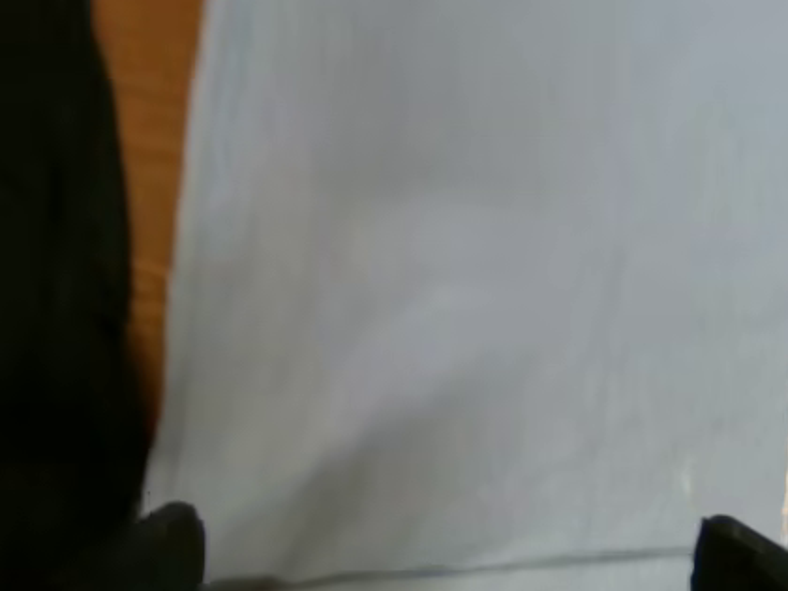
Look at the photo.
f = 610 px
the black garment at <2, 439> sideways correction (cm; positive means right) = -14
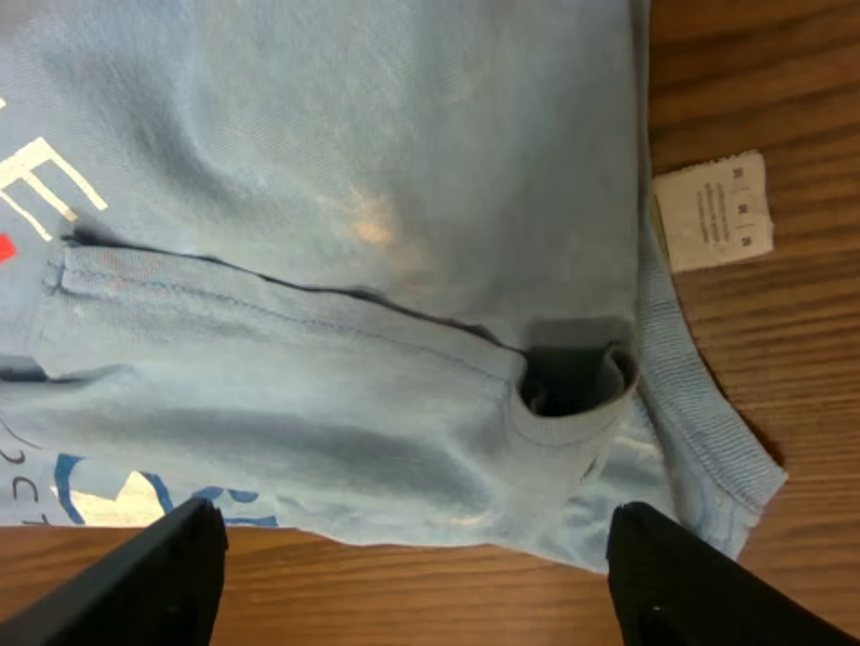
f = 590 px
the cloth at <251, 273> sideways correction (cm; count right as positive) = -4
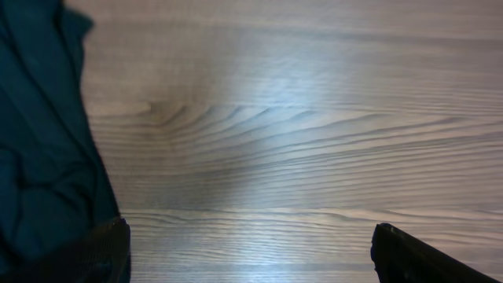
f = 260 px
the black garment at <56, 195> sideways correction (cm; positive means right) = -21
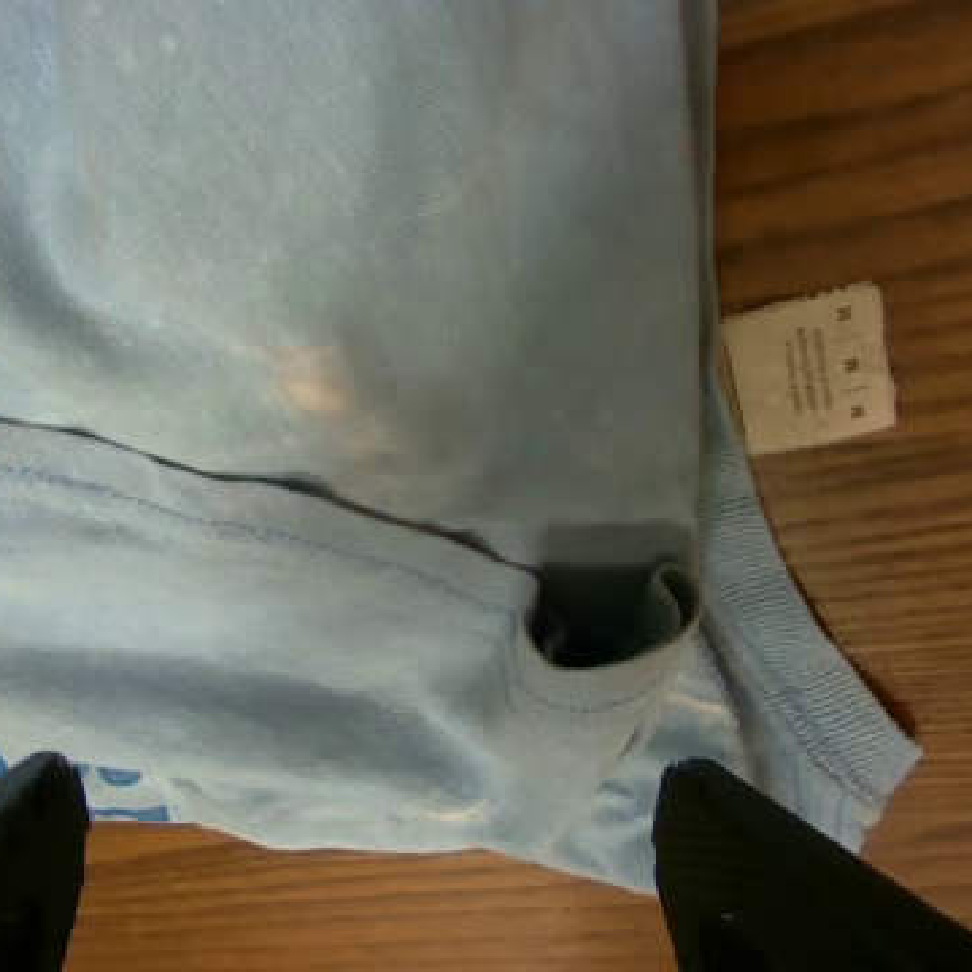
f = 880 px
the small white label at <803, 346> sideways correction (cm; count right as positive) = 7
